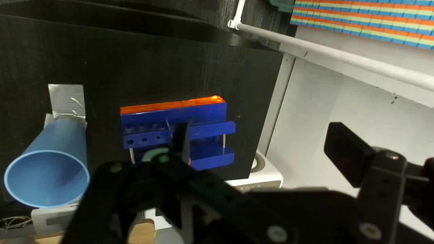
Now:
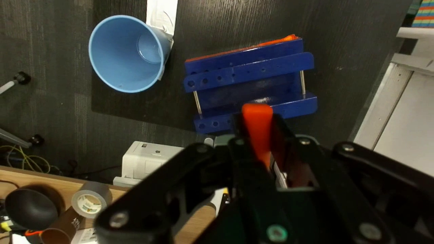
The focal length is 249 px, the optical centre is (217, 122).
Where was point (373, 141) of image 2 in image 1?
[274, 118]
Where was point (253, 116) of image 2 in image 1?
moved
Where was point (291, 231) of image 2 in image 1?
on the gripper
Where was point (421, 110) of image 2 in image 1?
[305, 89]
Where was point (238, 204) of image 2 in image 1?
on the gripper
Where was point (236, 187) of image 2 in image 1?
on the gripper
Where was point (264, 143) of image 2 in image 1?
moved
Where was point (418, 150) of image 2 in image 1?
[306, 122]
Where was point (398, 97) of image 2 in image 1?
[288, 78]
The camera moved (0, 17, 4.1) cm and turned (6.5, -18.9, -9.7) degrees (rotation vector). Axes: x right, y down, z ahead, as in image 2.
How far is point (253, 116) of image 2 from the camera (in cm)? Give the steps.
Same point in image 1: it moved, so can't triangulate
Estimated depth ~ 15.7 cm
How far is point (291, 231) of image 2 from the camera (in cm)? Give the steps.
Same point in image 1: it moves with the camera, so can't triangulate
Estimated depth ~ 6.9 cm
